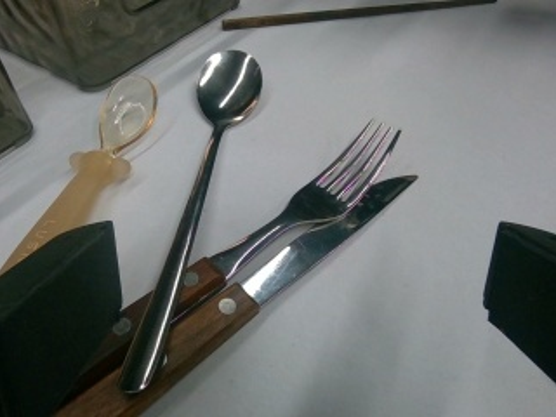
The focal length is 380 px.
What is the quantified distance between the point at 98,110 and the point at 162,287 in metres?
0.121

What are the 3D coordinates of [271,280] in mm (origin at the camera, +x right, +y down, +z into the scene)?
(-2, 27, 141)

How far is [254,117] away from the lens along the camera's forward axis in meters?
0.208

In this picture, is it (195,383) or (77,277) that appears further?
(195,383)

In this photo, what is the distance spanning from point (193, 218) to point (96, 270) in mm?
79

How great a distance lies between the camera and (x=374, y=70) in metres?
0.252

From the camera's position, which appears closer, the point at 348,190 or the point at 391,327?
the point at 391,327

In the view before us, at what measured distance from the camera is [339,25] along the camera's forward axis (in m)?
0.289

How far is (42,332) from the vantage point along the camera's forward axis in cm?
6.0

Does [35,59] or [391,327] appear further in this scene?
[35,59]

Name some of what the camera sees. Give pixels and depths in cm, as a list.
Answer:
- wood-handled knife [317,249]: 15.3 cm
- fork [334,186]: 17.8 cm
- metal spoon [198,190]: 16.4 cm

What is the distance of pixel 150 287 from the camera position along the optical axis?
139 mm

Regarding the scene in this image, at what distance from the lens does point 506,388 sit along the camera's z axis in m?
0.130

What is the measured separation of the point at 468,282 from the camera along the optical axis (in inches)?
6.12

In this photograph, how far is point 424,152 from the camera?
20.5 cm

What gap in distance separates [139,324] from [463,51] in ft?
0.943

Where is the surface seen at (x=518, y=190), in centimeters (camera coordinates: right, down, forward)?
(12.2, -0.9, 19.3)

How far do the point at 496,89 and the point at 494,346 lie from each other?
18.3 cm
